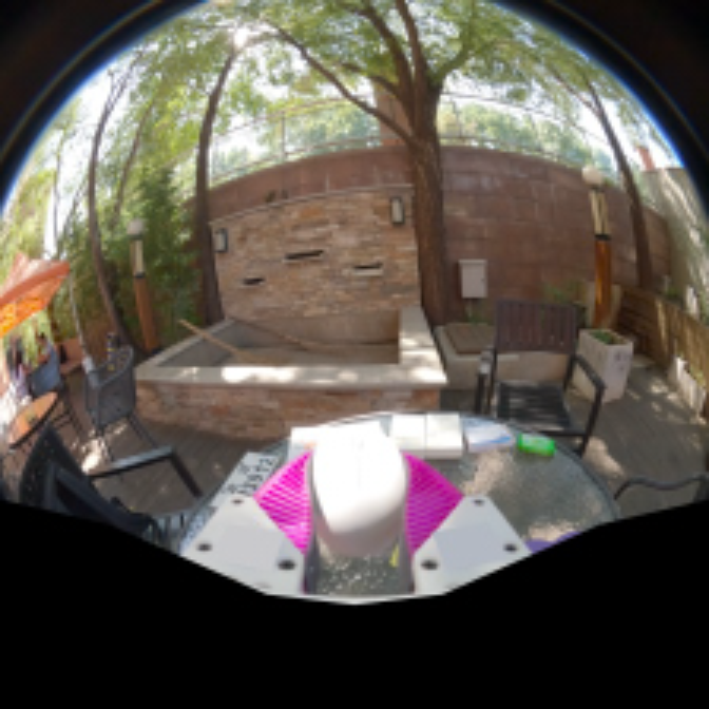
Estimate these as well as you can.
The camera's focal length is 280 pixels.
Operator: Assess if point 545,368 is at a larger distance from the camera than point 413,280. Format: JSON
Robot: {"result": false}
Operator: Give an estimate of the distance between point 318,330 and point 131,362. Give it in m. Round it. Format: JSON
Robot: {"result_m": 2.3}
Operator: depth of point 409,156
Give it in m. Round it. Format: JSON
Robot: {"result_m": 2.5}
